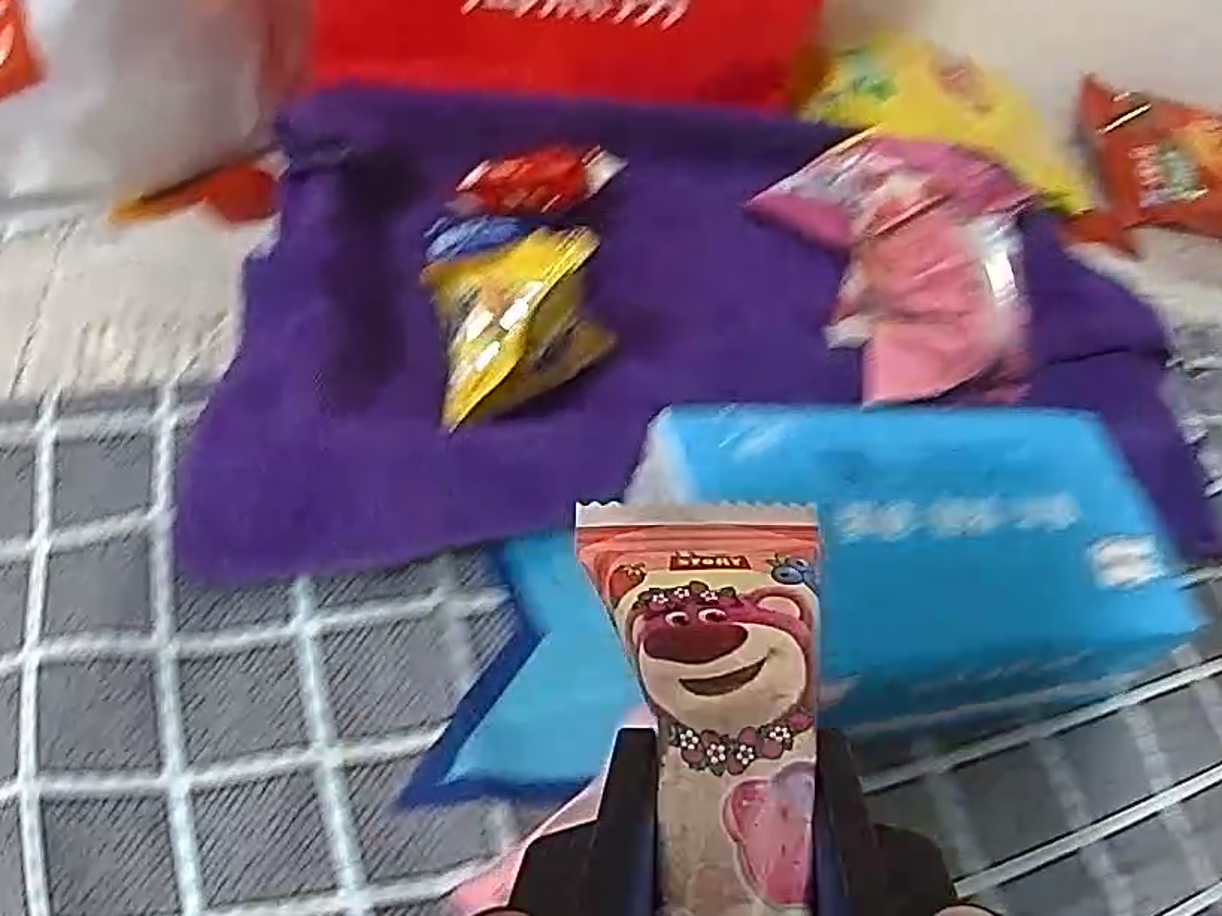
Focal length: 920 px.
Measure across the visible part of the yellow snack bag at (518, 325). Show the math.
True span ≈ 4.7 cm
Edge pixels: (505, 246), (530, 399)
Span in the image = √((530 - 505)² + (399 - 246)²) = 155 px
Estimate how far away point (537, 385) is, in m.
0.281
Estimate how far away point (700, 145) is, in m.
0.404
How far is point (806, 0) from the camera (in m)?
0.366
